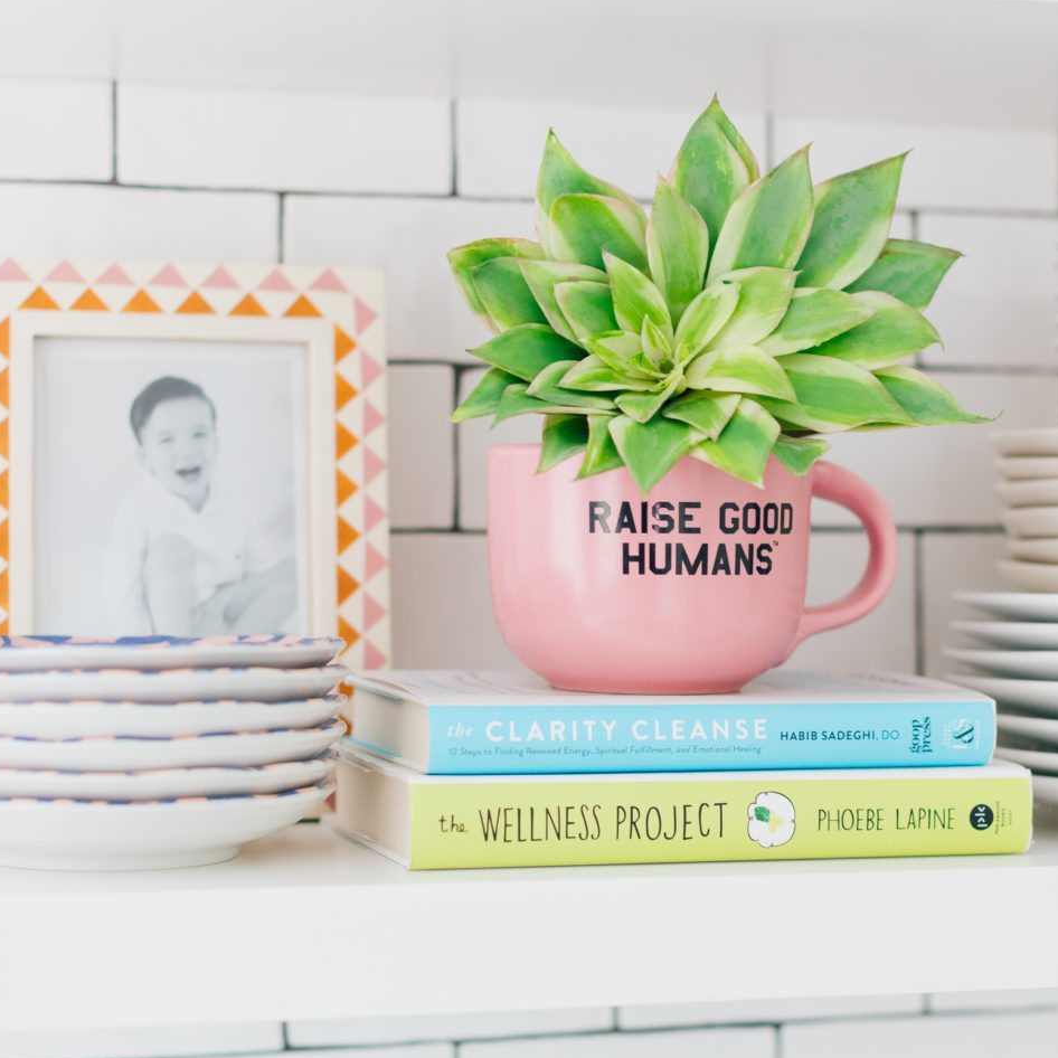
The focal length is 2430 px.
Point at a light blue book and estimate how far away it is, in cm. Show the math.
Location: (671, 724)
Edge pixels: (356, 724), (992, 724)
Apparent span = 992 - 356 = 636 px
Actual span ≈ 22.9 cm
Depth = focal length · actual span / apparent span = 2430 · 22.9 / 636 = 87.5 cm
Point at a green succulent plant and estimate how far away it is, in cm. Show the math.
Location: (707, 313)
Edge pixels: (474, 313), (932, 298)
Apparent span = √((932 - 474)² + (313 - 298)²) = 458 px
Actual span ≈ 16.7 cm
Depth = focal length · actual span / apparent span = 2430 · 16.7 / 458 = 88.6 cm
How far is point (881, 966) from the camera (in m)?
0.850
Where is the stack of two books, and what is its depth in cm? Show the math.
Location: (676, 774)
Edge pixels: (343, 768), (1029, 780)
Apparent span = √((1029 - 343)² + (780 - 768)²) = 686 px
Actual span ≈ 24.5 cm
Depth = focal length · actual span / apparent span = 2430 · 24.5 / 686 = 86.8 cm
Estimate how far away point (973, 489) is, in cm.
114.8
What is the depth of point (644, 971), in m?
0.832
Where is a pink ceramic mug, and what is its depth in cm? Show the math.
Location: (666, 573)
Edge pixels: (492, 573), (895, 566)
Apparent span = √((895 - 492)² + (573 - 566)²) = 403 px
Actual span ≈ 14.9 cm
Depth = focal length · actual span / apparent span = 2430 · 14.9 / 403 = 89.8 cm
